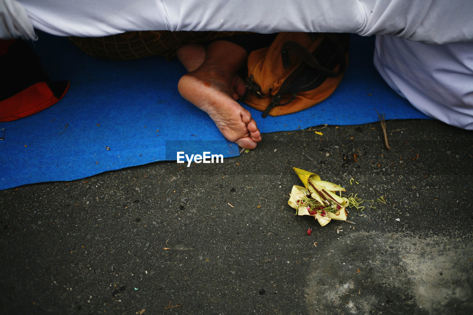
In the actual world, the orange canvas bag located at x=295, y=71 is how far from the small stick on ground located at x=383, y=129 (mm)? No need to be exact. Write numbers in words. Two hundred twenty-nine millimetres
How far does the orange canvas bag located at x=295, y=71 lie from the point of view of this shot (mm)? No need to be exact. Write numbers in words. Seven hundred forty-four millimetres
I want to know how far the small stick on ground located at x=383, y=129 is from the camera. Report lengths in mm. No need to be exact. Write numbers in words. Seven hundred seventy millimetres
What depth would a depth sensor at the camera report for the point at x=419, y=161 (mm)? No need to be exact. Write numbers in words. Seven hundred twenty-eight millimetres
